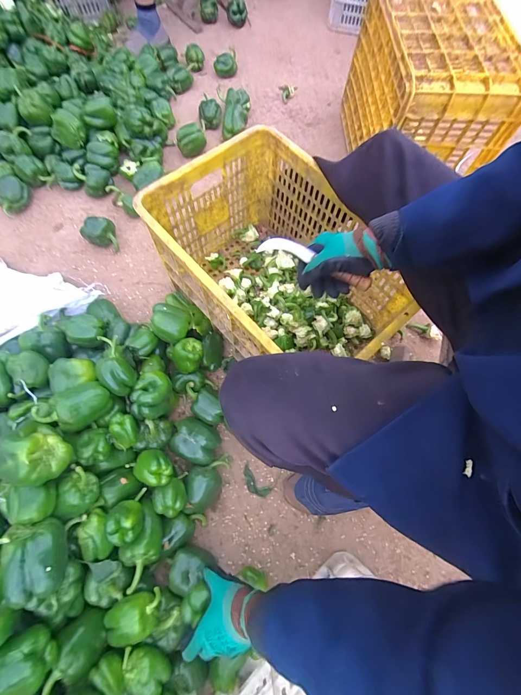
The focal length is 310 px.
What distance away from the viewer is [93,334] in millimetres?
652

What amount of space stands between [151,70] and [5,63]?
44.4cm

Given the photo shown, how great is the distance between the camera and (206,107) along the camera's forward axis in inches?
39.11

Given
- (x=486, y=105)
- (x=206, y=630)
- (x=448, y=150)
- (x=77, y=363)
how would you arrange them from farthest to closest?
1. (x=448, y=150)
2. (x=486, y=105)
3. (x=77, y=363)
4. (x=206, y=630)

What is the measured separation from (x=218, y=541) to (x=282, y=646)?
0.324m

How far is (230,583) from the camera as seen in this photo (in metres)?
0.432

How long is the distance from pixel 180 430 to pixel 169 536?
192 millimetres

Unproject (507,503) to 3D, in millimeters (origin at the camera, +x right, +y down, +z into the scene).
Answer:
(172, 109, 213)

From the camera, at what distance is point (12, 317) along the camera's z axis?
2.274 ft

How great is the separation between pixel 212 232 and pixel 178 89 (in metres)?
0.698

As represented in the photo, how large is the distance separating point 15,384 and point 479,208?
0.791 m

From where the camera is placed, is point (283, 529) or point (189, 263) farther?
point (283, 529)

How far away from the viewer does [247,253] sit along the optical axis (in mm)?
847

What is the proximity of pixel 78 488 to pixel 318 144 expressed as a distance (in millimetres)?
1166

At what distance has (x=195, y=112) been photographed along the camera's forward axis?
1050mm

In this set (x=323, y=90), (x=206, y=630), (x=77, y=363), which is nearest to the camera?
(x=206, y=630)

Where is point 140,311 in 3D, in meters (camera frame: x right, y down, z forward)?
(-0.310, -0.093, 0.788)

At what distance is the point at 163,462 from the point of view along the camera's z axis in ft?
1.823

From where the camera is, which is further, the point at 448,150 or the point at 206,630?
the point at 448,150

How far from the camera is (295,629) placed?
337 mm

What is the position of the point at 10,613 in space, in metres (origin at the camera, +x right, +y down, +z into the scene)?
(-0.339, 0.360, 0.414)

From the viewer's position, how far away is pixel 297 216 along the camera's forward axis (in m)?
0.749

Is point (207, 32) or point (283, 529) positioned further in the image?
point (207, 32)
